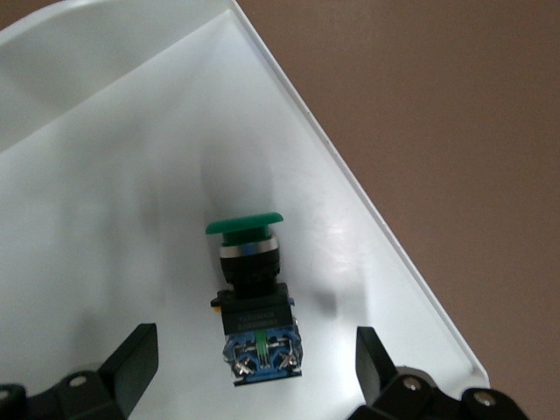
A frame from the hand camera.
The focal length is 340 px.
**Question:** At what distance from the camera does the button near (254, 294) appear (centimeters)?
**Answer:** About 17.1 cm

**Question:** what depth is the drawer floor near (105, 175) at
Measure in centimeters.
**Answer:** About 19.6 cm

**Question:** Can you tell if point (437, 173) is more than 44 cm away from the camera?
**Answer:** No

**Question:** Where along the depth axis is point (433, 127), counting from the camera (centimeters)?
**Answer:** About 21.4 cm

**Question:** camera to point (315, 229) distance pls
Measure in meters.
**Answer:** About 0.199 m

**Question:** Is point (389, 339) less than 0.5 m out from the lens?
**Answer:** Yes

